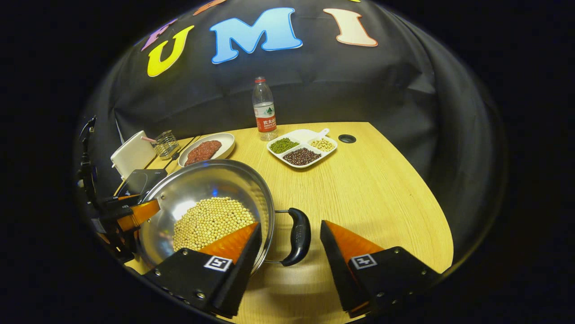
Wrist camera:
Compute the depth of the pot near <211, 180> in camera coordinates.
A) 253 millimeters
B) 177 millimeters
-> A
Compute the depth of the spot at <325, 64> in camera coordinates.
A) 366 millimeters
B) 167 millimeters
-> A
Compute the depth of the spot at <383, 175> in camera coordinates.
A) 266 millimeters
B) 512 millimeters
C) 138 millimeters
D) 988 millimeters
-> A
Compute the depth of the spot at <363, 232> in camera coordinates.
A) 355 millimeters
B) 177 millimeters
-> B
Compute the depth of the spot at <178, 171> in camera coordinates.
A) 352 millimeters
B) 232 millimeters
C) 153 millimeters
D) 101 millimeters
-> B
